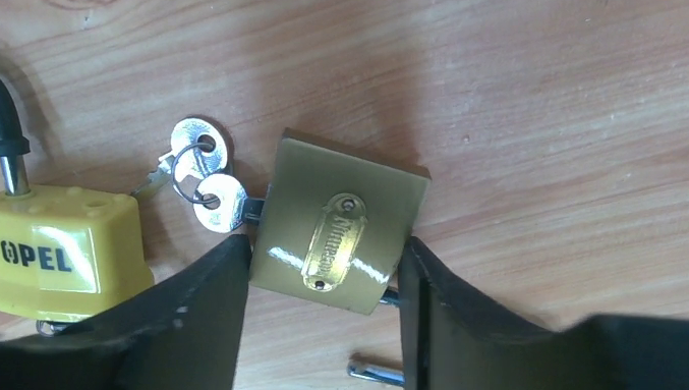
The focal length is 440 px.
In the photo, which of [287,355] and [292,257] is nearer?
[292,257]

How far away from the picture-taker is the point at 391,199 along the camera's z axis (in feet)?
0.42

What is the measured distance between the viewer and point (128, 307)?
0.09 m

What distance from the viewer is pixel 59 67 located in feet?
0.42

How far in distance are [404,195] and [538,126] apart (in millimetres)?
47

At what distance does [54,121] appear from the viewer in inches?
5.30

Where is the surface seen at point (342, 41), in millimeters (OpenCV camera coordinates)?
(-1, -44, 124)

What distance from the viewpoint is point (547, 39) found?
12.3 cm

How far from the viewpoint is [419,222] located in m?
0.15

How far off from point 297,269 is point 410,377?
0.05 metres

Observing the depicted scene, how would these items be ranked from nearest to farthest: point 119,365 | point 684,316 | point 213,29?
1. point 119,365
2. point 213,29
3. point 684,316

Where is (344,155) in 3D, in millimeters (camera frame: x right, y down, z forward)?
(0, -11, 126)

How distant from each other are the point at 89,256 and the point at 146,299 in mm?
48

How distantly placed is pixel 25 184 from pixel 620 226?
19.4 cm

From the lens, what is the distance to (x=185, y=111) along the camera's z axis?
5.24 inches

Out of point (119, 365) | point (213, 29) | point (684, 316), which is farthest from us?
point (684, 316)

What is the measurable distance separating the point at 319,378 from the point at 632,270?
0.13m

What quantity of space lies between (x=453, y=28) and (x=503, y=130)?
35 millimetres

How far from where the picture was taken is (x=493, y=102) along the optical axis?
0.13 metres

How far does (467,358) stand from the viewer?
6.2 centimetres

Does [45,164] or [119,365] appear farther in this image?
[45,164]

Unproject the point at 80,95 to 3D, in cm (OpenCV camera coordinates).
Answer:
(-8.1, -3.1, 13.1)
